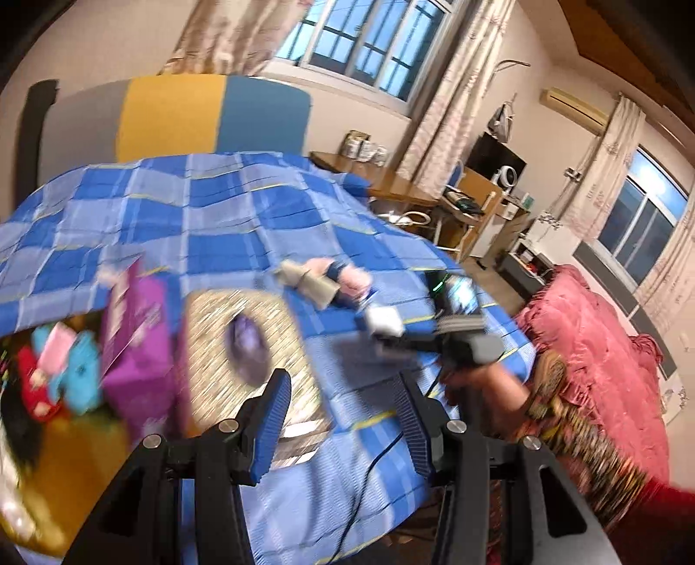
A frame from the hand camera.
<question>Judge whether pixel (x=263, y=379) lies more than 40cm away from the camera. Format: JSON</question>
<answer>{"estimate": false}</answer>
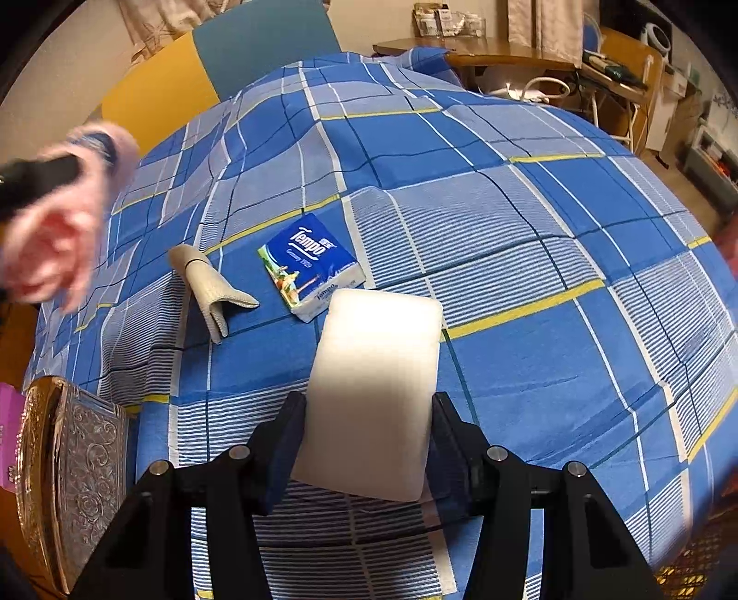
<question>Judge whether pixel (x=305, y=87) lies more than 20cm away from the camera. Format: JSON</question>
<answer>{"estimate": true}</answer>
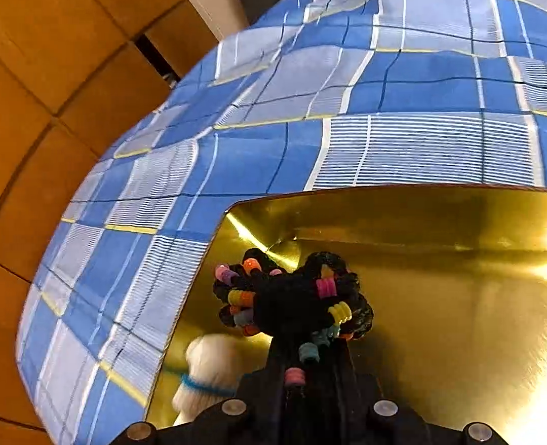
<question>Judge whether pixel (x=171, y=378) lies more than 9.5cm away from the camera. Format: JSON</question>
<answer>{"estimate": true}</answer>
